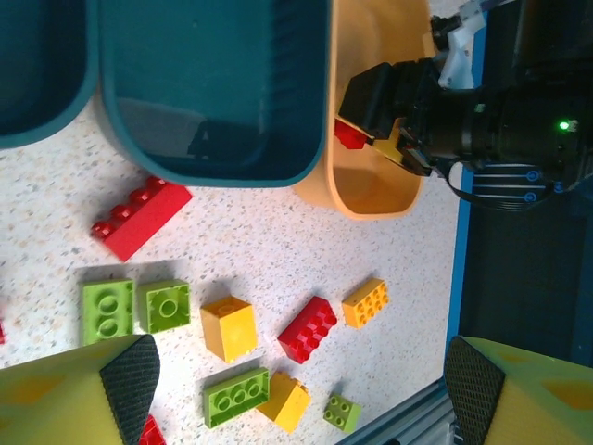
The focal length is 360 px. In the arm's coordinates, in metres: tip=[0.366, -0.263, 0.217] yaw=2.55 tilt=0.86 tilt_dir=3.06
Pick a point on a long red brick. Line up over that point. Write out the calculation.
Long red brick: at (142, 216)
Where the gripper would land: (85, 253)
Offset right in the image ≈ 0.026 m
Offset up in the image ≈ 0.024 m
Image right, in the arm's axes = (cos(yaw), sin(yaw)) = (cos(2.55), sin(2.55)) = (-0.830, 0.558)
Image up, in the arm's axes = (-sin(yaw), cos(yaw)) = (-0.558, -0.830)
Move = offset right · image right + offset up · image up = 0.026 · (-0.830, 0.558) + 0.024 · (-0.558, -0.830) = (-0.035, -0.005) m
Goal = tip + move = (0.366, -0.263) + (-0.035, -0.005) = (0.331, -0.268) m
Length of the move = √((-0.035)² + (-0.005)²) = 0.035 m
Lined up before the move (within 0.02 m)? 0.035 ≥ 0.02, so no
